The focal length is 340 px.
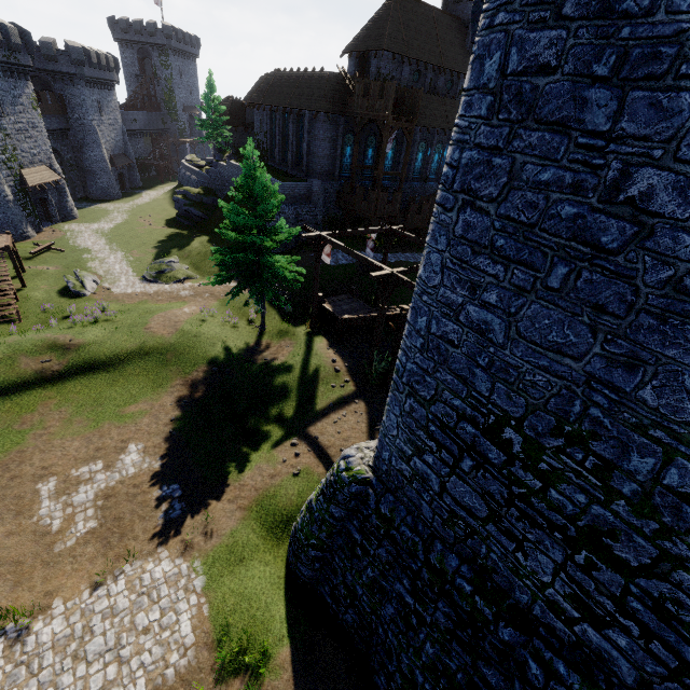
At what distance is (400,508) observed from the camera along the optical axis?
26.4ft

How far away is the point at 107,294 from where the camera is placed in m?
26.9

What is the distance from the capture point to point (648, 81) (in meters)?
3.20

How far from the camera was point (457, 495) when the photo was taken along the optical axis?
657 centimetres

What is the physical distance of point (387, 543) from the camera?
27.1ft

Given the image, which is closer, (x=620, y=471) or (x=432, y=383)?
(x=620, y=471)

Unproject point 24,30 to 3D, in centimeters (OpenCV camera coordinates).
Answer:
(-3042, -2980, 3272)

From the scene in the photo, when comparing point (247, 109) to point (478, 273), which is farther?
point (247, 109)

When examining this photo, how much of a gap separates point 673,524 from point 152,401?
1968 centimetres

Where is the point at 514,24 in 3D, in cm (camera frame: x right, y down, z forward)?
(193, -365, 393)

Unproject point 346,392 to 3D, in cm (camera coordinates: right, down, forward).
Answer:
(9, 264, 1898)

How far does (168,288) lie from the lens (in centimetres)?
2895

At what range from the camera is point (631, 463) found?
13.5ft

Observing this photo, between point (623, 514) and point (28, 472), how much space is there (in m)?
18.9

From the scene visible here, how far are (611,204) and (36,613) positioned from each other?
1596 cm

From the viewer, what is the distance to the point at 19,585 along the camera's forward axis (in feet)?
34.3

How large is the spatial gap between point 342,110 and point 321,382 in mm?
27525

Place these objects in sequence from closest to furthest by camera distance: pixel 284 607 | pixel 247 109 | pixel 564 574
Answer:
pixel 564 574 < pixel 284 607 < pixel 247 109

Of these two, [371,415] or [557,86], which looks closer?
[557,86]

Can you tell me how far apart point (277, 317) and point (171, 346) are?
7.23m

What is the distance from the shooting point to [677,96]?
3082 mm

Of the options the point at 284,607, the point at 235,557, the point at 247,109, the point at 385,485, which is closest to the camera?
the point at 385,485

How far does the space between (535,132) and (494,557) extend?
672 centimetres
